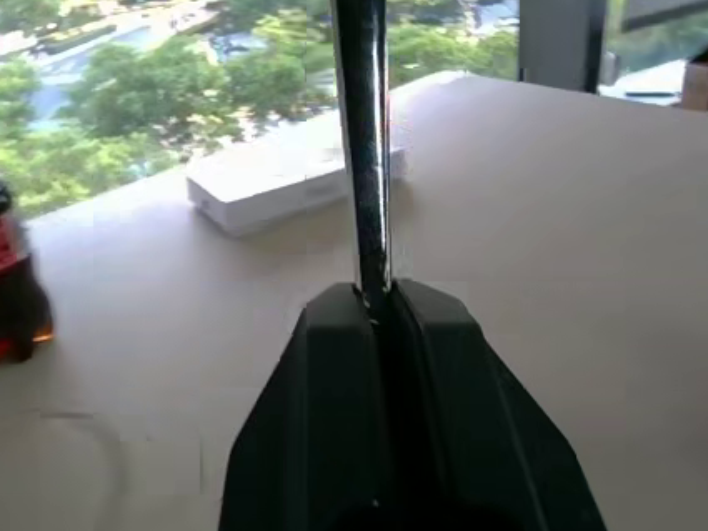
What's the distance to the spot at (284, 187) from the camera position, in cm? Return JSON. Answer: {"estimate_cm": 51.1}
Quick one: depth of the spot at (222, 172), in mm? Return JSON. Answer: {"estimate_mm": 542}
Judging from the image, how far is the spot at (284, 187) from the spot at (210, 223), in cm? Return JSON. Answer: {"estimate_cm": 6.3}
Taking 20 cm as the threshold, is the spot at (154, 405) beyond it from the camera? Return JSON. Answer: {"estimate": true}
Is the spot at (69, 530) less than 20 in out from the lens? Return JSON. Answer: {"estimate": true}
